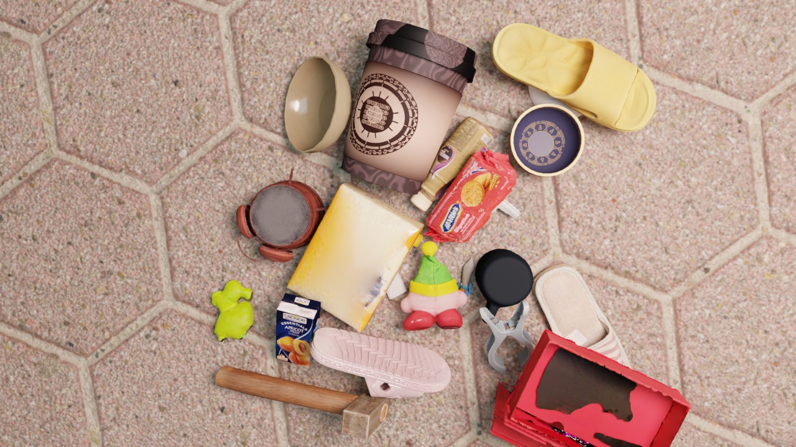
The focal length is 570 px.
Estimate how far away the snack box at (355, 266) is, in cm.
91.4
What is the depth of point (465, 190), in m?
0.851
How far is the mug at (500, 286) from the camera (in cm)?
90.5
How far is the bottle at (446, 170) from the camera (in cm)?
92.1
